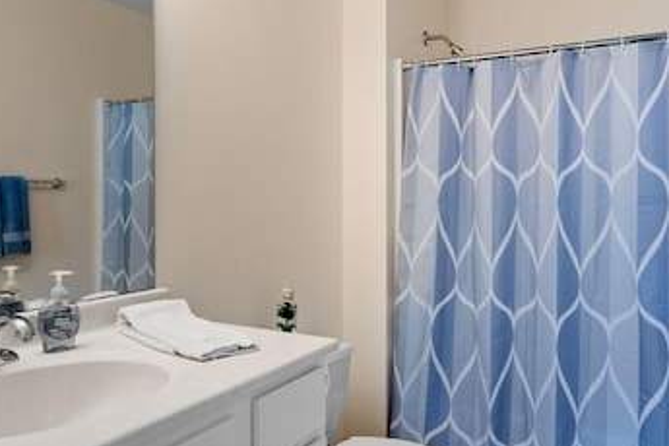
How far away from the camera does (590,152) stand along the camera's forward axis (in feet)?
6.88

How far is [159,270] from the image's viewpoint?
5.15 feet

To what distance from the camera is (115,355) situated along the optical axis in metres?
1.18

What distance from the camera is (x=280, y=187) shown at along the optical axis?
2019 millimetres

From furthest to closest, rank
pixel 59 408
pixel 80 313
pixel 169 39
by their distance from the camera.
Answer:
pixel 169 39
pixel 80 313
pixel 59 408

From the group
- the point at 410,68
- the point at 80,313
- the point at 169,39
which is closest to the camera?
the point at 80,313

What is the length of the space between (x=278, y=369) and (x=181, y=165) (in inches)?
30.4

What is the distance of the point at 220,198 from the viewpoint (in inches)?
69.0

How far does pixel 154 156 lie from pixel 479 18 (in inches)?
79.9

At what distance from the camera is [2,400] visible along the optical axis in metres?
1.03

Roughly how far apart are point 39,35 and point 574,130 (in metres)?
1.78

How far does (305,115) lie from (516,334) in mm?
1164

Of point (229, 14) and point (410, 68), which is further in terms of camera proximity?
point (410, 68)

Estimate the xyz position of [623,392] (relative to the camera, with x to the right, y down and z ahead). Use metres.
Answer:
(1.02, 0.60, 2.03)

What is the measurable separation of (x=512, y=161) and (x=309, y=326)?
101 centimetres

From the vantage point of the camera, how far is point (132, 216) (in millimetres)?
1506

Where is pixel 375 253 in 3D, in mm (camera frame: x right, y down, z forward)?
(169, 125, 2378)

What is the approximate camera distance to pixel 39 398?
1086mm

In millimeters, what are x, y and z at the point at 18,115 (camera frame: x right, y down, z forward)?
(-699, -238, 1249)

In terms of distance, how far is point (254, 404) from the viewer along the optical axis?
3.44 feet

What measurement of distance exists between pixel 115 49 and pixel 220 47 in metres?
0.37

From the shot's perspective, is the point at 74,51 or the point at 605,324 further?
the point at 605,324

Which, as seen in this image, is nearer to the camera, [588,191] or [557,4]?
[588,191]
